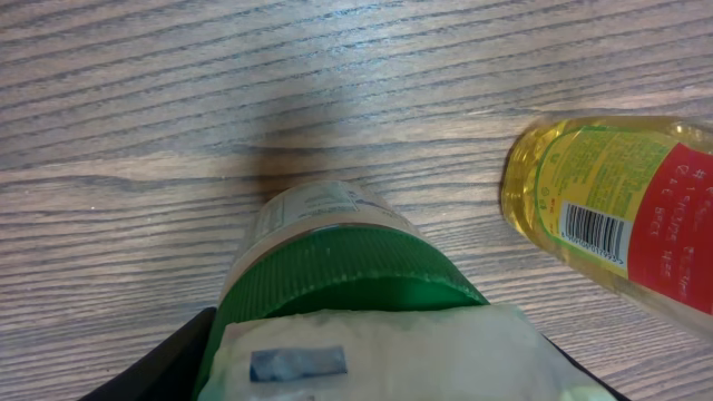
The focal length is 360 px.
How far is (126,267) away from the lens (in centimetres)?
16.8

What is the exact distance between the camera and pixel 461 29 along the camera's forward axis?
0.537 ft

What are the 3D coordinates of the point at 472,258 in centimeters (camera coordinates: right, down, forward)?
(6.1, 3.1, 19.2)

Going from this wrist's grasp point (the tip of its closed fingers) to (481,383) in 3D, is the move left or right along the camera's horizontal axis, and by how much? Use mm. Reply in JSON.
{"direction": "right", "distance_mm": 20}

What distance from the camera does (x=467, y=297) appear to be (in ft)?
0.241

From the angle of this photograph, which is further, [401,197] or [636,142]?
[401,197]

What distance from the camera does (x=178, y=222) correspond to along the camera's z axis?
166mm

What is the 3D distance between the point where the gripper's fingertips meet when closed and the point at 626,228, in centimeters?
9.2

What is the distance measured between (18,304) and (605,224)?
24.7 centimetres

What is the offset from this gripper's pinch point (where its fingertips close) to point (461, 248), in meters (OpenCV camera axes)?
(0.056, -0.009, 0.094)

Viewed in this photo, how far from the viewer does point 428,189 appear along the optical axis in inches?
7.07

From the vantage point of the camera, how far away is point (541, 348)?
0.065m

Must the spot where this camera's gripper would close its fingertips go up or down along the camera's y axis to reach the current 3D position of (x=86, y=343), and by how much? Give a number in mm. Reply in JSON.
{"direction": "down", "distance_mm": 35}

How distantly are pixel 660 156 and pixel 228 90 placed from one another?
0.523 feet

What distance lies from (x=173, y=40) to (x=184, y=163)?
0.167ft

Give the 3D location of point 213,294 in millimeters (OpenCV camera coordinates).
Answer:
(-70, 46, 176)

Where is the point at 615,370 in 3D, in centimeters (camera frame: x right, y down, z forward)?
(16.2, 10.6, 22.4)

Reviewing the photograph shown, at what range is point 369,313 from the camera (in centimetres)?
6.7

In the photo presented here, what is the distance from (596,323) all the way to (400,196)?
14.7cm

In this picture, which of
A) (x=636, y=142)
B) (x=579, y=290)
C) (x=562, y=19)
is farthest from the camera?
(x=579, y=290)

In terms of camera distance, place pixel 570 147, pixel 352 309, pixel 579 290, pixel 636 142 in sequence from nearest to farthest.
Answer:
pixel 352 309 < pixel 636 142 < pixel 570 147 < pixel 579 290

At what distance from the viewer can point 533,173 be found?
0.532 feet

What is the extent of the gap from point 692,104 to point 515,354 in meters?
0.210

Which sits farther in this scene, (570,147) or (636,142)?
(570,147)

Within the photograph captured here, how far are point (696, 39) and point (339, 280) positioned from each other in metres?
0.229

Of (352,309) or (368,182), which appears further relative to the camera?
(368,182)

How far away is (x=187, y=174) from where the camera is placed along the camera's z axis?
6.37 inches
